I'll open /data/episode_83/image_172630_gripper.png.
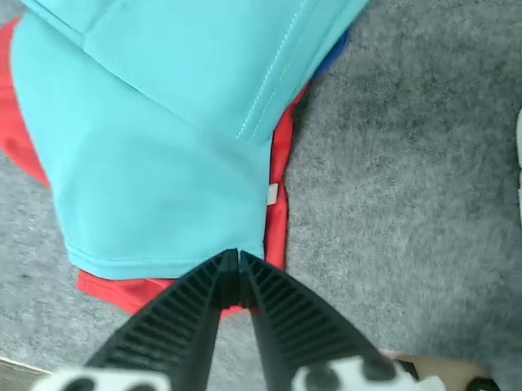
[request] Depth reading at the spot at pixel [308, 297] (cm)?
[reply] 10.0
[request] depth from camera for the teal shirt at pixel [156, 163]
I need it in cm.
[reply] 19.3
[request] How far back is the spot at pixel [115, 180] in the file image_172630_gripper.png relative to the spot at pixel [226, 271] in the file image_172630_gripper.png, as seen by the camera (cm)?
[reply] 8.5
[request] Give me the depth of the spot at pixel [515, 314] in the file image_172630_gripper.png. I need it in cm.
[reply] 23.8
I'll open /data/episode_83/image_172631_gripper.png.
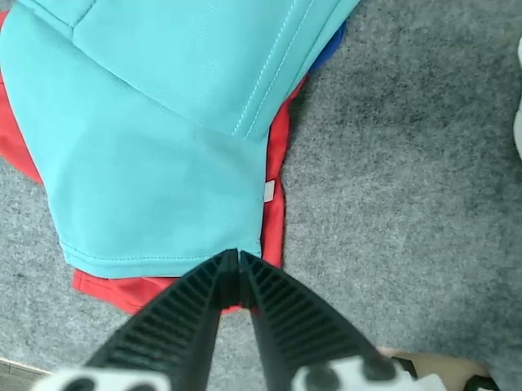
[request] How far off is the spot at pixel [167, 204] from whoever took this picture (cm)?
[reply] 20.8
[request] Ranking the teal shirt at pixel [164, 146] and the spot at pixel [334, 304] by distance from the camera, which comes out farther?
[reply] spot at pixel [334, 304]
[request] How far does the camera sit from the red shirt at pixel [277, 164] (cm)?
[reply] 22.2
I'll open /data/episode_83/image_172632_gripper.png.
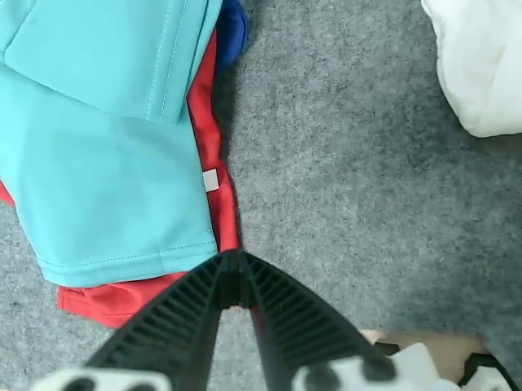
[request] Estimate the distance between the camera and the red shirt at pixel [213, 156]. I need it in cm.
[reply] 23.3
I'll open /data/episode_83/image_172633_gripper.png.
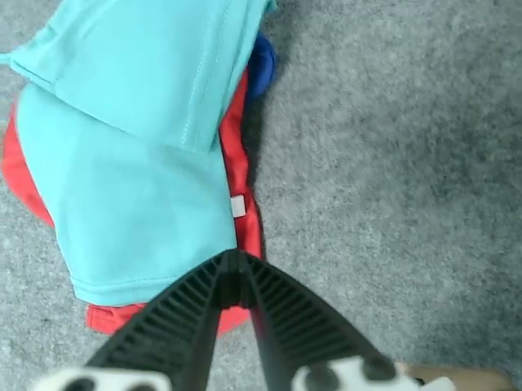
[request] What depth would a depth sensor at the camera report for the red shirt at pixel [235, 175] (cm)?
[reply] 24.0
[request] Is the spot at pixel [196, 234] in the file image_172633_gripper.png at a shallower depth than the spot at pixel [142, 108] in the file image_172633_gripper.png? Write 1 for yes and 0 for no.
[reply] 0
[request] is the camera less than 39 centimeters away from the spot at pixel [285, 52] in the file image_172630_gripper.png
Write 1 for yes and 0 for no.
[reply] 1
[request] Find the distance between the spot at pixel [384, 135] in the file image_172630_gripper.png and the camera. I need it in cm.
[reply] 23.1
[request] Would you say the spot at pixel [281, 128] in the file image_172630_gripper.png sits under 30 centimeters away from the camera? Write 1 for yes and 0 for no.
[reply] 1
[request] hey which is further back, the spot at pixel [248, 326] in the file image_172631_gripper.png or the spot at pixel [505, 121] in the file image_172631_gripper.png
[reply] spot at pixel [248, 326] in the file image_172631_gripper.png
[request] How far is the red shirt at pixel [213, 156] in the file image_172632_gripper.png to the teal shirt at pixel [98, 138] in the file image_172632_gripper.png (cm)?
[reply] 6.7
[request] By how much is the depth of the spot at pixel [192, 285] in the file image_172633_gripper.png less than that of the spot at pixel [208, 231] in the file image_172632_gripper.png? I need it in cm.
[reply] 12.6
